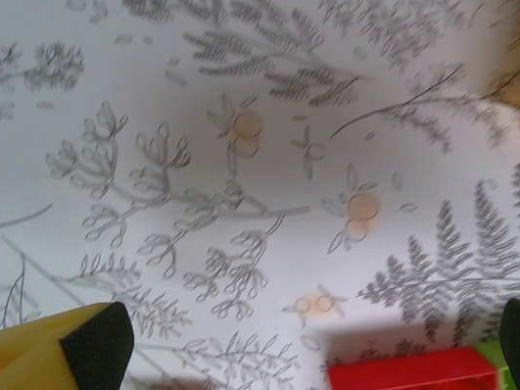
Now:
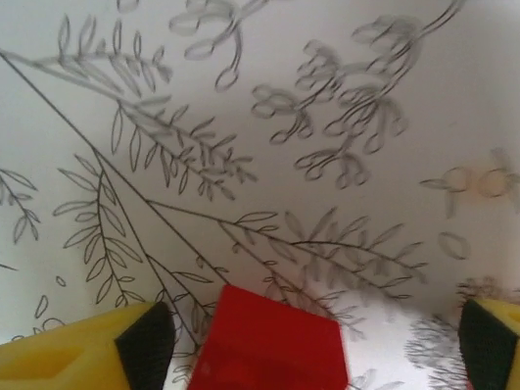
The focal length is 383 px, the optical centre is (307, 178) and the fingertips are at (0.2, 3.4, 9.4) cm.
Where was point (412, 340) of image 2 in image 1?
out of view
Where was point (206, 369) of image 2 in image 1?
out of view
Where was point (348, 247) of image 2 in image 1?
[249, 353]
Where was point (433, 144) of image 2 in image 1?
[284, 288]
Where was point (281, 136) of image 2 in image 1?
[202, 297]
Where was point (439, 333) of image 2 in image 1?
out of view
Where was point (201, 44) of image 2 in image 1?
[154, 258]
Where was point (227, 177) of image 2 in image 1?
[175, 324]
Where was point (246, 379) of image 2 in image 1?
out of view
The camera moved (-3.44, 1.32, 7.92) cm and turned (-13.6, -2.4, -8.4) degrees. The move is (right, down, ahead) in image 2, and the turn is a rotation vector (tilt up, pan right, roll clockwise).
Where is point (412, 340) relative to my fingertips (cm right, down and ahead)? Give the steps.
In image 1: out of view, so can't triangulate
Estimated depth ≈ 9.9 cm
Right of the camera = (x - centre x) · depth / focal length = (412 - 307) · 9.9 / 383 = 2.7 cm
Down from the camera = (y - centre y) · depth / focal length = (340 - 178) · 9.9 / 383 = 4.2 cm
Offset = (right, down, depth) - fingertips = (2.7, 4.2, 9.9) - (0.2, 3.4, 9.4) = (2.5, 0.8, 0.5) cm
Would closing now pinch that exact spot? maybe
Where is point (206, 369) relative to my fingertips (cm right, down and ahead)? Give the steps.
In image 1: out of view, so can't triangulate
Estimated depth ≈ 7.9 cm
Right of the camera = (x - centre x) · depth / focal length = (206 - 307) · 7.9 / 383 = -2.1 cm
Down from the camera = (y - centre y) · depth / focal length = (369 - 178) · 7.9 / 383 = 3.9 cm
Offset = (right, down, depth) - fingertips = (-2.1, 3.9, 7.9) - (0.2, 3.4, 9.4) = (-2.3, 0.5, -1.5) cm
Would closing now pinch that exact spot? maybe
